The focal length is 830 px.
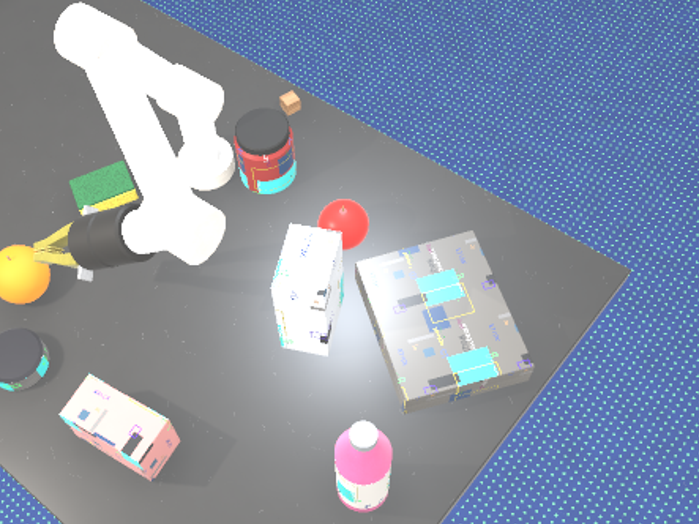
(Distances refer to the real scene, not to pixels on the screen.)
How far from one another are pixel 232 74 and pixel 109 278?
418 millimetres

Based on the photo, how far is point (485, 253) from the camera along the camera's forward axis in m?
1.202

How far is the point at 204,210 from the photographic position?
851 millimetres

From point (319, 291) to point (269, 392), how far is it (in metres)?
0.187

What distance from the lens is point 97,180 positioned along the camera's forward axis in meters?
1.246

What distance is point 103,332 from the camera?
3.745 feet

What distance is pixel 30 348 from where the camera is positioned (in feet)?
3.576

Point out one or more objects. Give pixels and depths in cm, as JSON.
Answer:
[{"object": "box", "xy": [120, 426], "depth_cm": 98.4}, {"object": "can", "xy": [16, 359], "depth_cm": 108.1}]

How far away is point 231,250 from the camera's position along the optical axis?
1212 mm

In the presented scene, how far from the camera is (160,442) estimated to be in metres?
0.994

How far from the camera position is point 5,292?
1.116 m

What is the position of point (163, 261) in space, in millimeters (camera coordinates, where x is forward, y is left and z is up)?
(1203, 272, 2)

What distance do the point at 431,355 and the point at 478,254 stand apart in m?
0.164

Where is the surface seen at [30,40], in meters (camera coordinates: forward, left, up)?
(1.452, 0.560, 0.391)

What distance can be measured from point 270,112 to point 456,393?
47.7 centimetres
